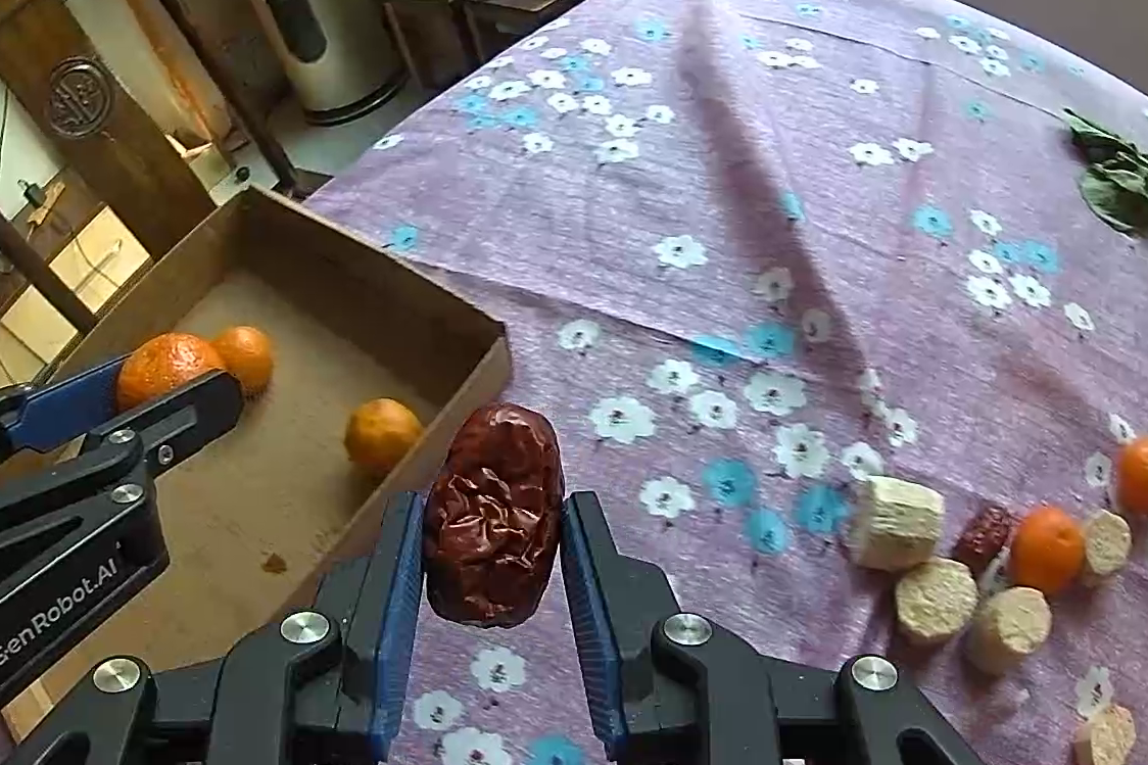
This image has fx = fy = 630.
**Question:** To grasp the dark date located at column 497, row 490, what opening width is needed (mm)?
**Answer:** 25 mm

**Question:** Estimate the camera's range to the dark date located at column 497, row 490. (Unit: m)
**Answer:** 0.115 m

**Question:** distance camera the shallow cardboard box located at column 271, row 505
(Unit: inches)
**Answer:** 10.8 in

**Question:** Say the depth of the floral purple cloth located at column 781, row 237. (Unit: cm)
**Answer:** 27.5 cm

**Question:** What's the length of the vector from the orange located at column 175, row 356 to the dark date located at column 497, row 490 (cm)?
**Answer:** 11.3 cm

